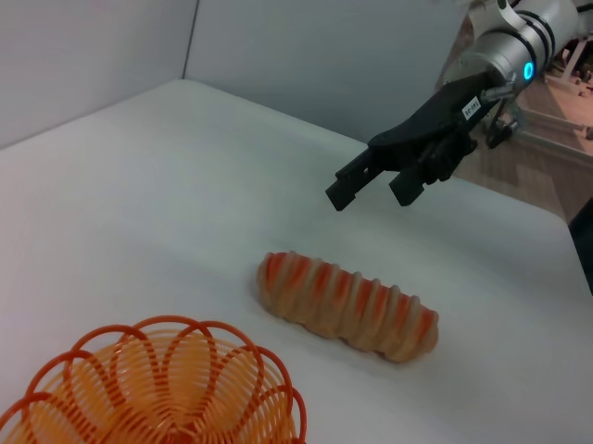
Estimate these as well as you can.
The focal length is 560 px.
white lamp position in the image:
not in frame
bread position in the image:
x=347, y=306
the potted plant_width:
no potted plant in this image
